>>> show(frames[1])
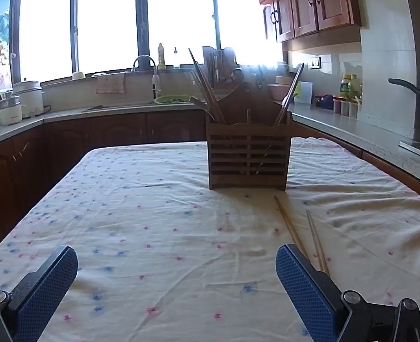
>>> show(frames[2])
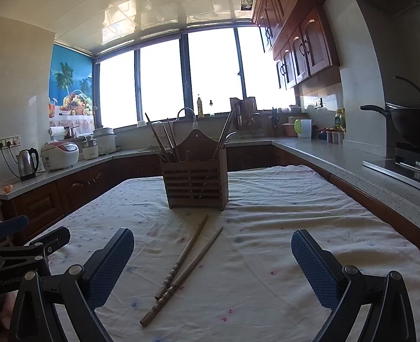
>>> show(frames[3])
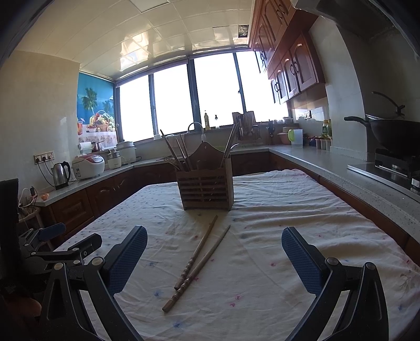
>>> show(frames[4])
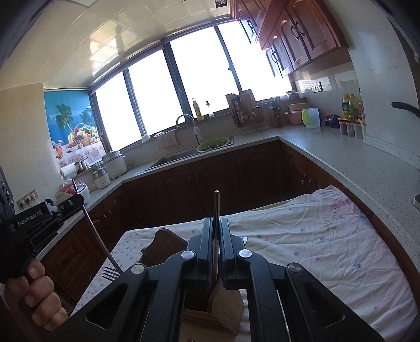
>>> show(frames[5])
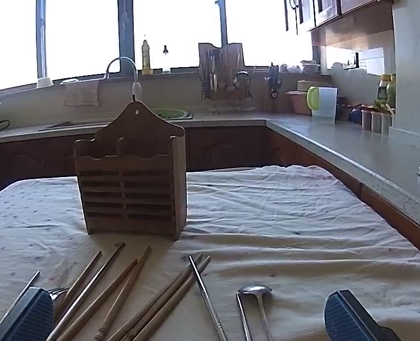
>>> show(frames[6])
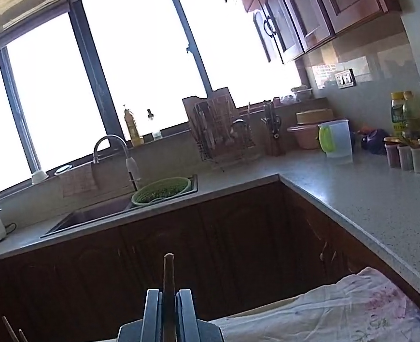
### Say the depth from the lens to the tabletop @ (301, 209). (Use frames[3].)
~35.9 cm

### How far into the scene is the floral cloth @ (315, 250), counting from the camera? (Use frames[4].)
~26.7 cm

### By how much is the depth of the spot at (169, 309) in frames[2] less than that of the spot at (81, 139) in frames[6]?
175.9 cm

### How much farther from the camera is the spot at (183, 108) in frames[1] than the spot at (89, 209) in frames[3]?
46.4 cm

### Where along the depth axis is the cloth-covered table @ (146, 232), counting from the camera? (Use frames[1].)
~30.5 cm

